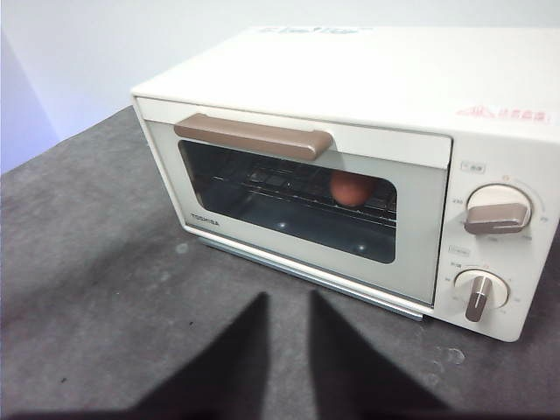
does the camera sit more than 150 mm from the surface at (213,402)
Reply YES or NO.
NO
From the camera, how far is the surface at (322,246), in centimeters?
36.9 cm
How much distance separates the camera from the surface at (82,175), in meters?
0.682 m
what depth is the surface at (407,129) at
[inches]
9.9 in
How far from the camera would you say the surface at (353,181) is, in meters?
0.351 m
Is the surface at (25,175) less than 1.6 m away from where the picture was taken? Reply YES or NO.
YES
